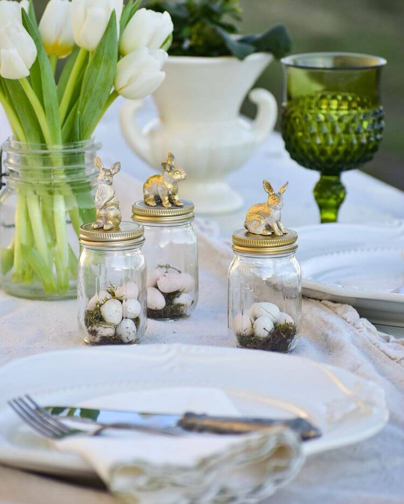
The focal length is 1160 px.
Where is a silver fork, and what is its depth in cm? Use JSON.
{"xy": [63, 430], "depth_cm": 83.7}
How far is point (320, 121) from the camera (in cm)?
142.0
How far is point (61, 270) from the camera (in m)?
1.237
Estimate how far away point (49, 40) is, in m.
1.233
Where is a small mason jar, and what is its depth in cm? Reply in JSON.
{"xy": [264, 292], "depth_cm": 106.0}
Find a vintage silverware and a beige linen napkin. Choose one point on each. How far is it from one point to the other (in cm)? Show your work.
Vintage silverware: pixel (182, 421), depth ~ 84.0 cm
Beige linen napkin: pixel (188, 454), depth ~ 77.0 cm
Difference in the image plane ~ 1.2 cm
Depth difference = 84.0 - 77.0 = 7.0 cm
Total distance = sqrt(difference in the image plane**2 + depth difference**2) = sqrt(1.2**2 + 7.0**2) = 7.1 cm
